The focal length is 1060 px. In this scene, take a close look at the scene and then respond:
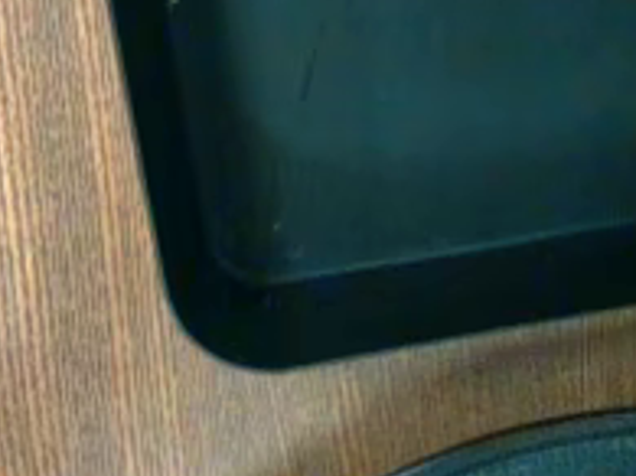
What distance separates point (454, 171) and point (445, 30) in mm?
39

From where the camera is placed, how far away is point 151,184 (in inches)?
10.47

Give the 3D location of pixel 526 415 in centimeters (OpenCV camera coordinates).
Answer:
(6.4, 5.5, 32.0)

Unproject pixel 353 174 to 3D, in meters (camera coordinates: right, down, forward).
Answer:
(0.011, -0.017, 0.294)

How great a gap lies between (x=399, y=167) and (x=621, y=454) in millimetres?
116

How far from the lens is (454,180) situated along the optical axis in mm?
297

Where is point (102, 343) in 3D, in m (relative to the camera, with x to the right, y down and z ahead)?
(-0.056, 0.029, 0.304)

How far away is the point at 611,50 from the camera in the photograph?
290mm

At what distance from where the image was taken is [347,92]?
0.946 ft

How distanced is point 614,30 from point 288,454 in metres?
0.15

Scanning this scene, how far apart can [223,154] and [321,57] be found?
0.04 m

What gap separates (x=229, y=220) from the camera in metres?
0.29

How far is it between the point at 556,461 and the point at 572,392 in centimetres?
2.2

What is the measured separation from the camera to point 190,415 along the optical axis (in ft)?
1.02

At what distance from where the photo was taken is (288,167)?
293 millimetres

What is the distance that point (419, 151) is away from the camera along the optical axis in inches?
11.57

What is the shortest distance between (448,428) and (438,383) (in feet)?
0.05

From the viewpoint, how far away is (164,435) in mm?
312
